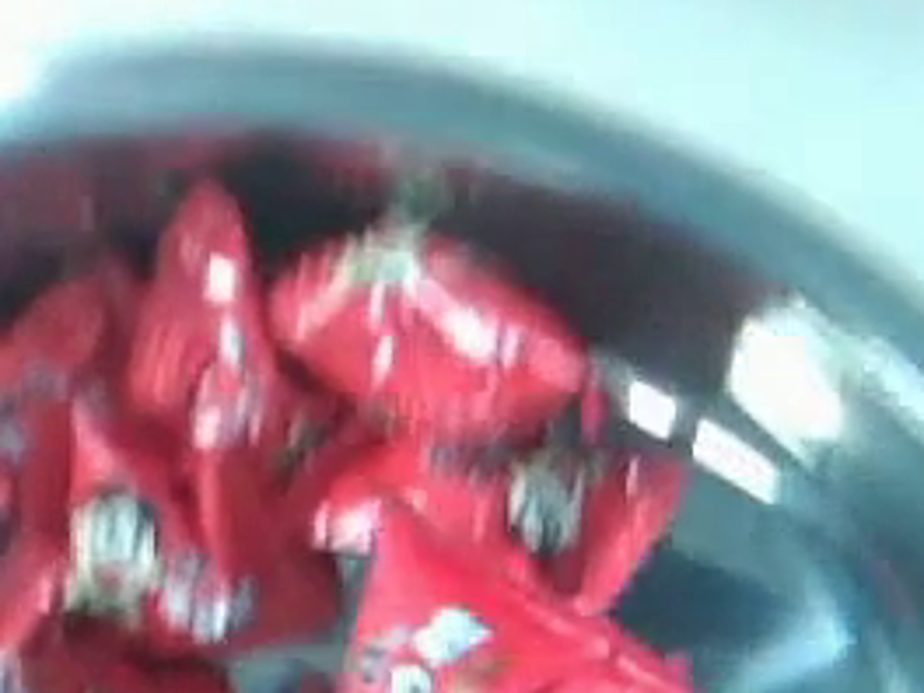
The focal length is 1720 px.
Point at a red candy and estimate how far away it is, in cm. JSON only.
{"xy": [411, 323], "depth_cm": 19.4}
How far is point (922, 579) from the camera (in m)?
0.209
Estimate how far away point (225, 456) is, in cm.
20.1
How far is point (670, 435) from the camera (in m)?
0.216
